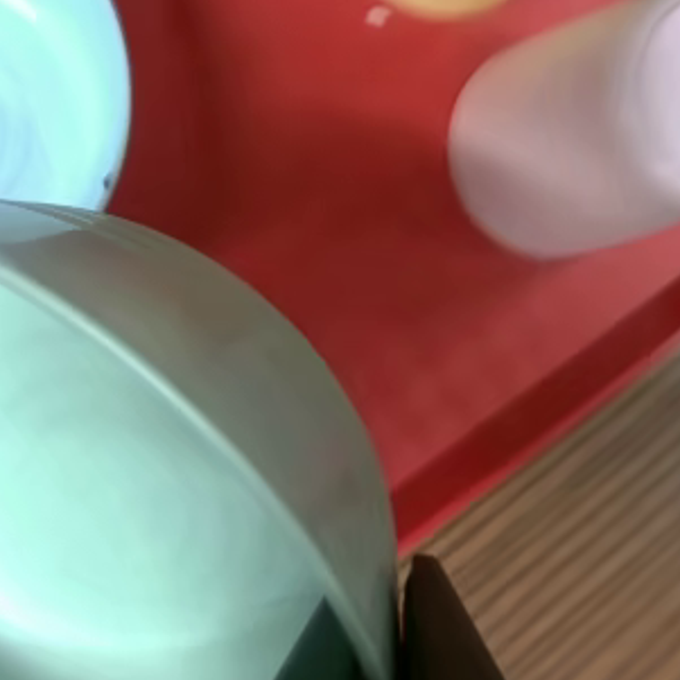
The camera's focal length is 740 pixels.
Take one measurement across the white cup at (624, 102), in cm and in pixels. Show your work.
Real span ~ 5.8 cm
Endpoints: (589, 13), (673, 223)
Apparent span = sqrt((673 - 589)**2 + (223 - 13)**2) = 226 px
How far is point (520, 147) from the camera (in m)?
0.21
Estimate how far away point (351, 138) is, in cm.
23.8
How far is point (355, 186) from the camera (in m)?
0.24
